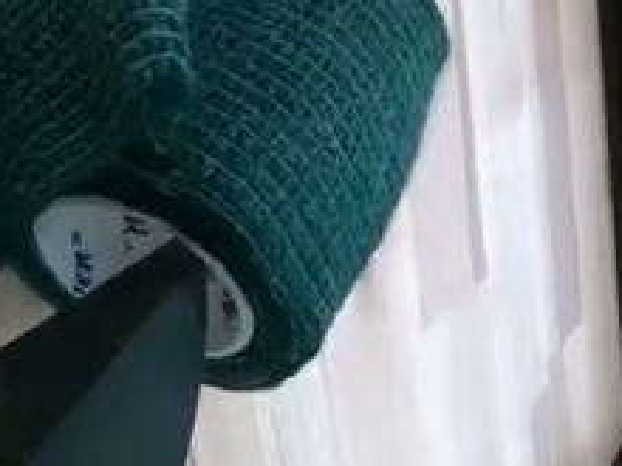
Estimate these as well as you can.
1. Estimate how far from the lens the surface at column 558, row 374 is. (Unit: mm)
316
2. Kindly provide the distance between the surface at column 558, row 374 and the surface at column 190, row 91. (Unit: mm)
246
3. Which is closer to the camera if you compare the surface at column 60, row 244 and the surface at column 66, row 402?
surface at column 66, row 402
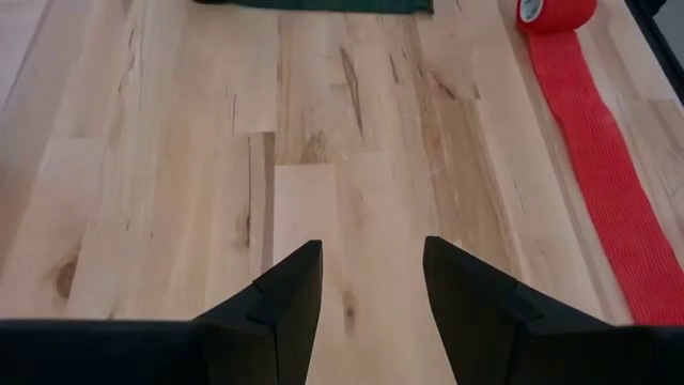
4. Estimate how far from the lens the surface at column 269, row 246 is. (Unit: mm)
250
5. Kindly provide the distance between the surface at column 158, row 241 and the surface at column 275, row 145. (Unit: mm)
113
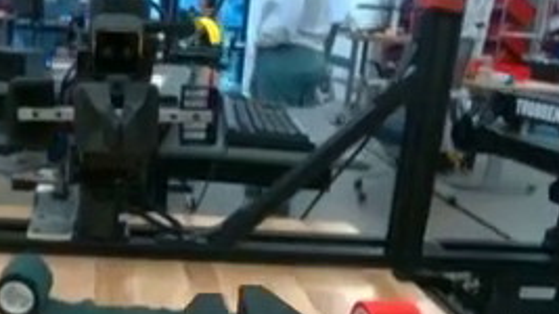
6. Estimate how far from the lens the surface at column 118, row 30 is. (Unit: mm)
611
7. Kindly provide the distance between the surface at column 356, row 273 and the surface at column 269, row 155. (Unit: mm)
396
